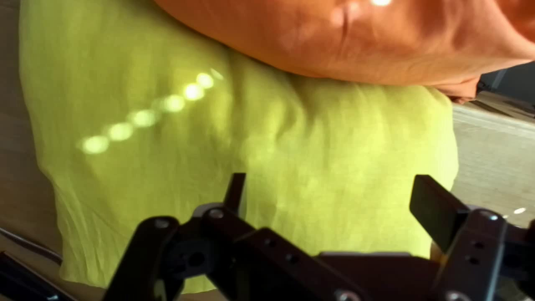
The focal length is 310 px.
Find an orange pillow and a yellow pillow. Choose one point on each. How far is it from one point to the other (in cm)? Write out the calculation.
Orange pillow: pixel (387, 42), depth ≈ 18.9 cm
Yellow pillow: pixel (162, 113), depth ≈ 24.3 cm
Offset across the image ≈ 16.2 cm
Depth offset = 24.3 − 18.9 = 5.4 cm
Distance = √(offset across the image² + depth offset²) = √(16.2² + 5.4²) = 17.1 cm
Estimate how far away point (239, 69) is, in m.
0.262
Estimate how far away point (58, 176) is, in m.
0.270
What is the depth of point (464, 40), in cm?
18.5
